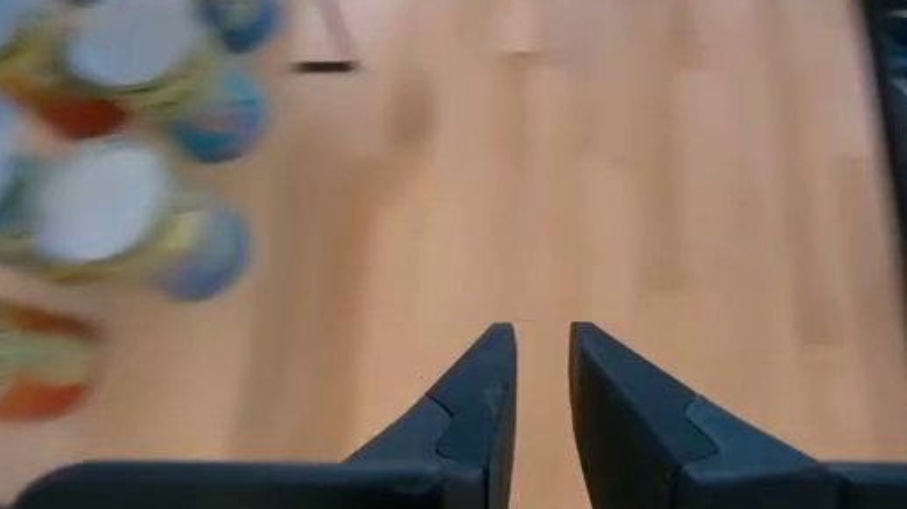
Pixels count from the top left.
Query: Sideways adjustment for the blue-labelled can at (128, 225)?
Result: 0.186m to the left, roughly.
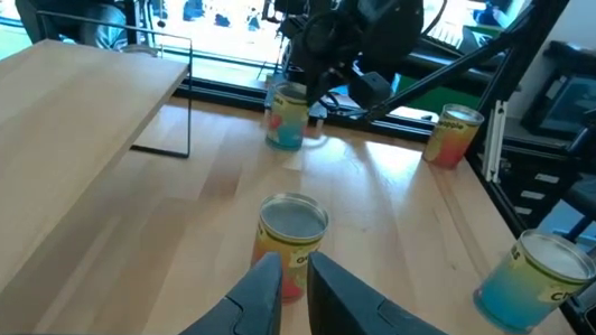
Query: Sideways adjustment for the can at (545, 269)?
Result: 0.265m to the right, roughly.
